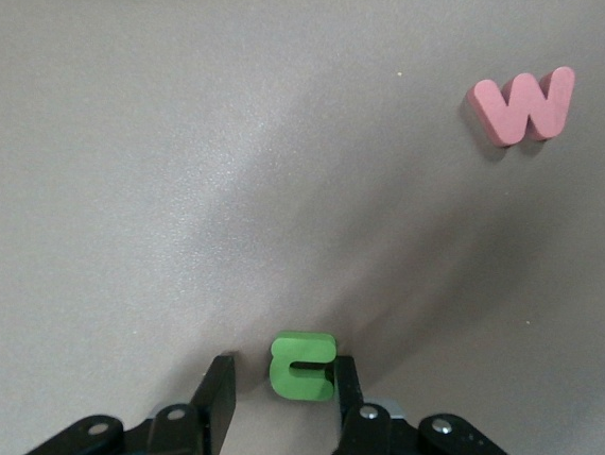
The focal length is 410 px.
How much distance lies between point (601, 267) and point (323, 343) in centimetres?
11.0

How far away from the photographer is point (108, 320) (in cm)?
16.0

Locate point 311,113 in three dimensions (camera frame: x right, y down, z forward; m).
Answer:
(0.003, -0.043, 0.154)

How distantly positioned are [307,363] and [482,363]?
68 mm

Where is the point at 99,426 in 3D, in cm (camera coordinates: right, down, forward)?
(-5.3, 5.2, 10.9)

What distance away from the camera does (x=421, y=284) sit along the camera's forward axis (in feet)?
0.51

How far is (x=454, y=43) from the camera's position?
0.15 metres

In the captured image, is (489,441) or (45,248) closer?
(489,441)

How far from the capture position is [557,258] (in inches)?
6.10

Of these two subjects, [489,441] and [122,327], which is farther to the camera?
[122,327]

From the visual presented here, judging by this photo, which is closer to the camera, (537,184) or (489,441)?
(489,441)

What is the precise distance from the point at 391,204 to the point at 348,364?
0.06 metres

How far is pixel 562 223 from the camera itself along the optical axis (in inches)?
6.06

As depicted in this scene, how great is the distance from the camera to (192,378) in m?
0.16

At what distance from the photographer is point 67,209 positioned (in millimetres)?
158

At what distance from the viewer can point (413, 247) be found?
156mm

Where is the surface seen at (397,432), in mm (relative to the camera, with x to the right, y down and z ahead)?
(27, 57, 115)

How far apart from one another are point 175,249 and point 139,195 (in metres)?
0.03

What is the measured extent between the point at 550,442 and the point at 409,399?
0.06m

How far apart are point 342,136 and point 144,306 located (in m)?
0.10

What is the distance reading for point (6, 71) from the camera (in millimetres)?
155
